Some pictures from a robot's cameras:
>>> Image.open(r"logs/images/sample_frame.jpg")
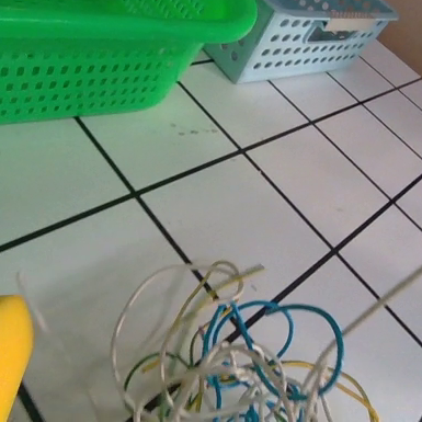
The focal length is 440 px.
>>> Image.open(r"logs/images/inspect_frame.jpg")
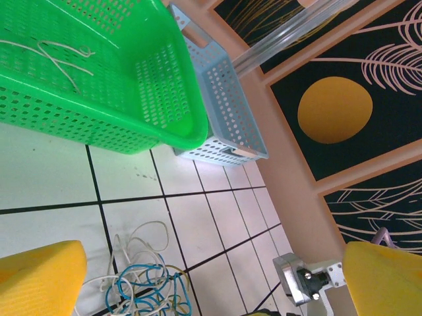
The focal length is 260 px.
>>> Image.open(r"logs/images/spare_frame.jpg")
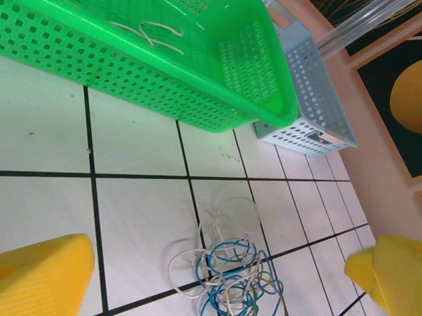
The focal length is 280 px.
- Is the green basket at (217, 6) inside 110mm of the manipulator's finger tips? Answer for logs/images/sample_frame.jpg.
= nope
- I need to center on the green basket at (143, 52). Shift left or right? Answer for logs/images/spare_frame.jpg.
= left
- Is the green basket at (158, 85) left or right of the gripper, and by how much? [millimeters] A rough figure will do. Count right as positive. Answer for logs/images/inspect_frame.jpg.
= -77
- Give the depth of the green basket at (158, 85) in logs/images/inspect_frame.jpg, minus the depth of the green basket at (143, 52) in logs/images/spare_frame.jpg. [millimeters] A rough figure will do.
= 193
